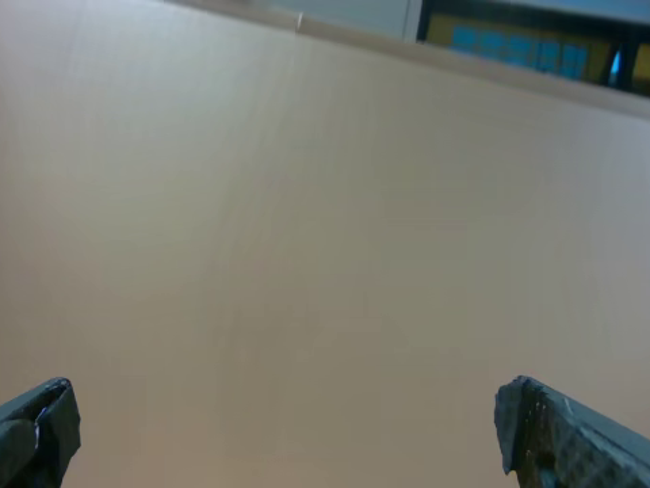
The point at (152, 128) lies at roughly 64.3 centimeters from the camera.
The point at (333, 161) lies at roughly 66.9 centimeters from the camera.
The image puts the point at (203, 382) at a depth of 62.1 centimeters.
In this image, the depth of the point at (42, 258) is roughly 60.9 centimeters.
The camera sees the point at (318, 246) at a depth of 65.6 centimeters.
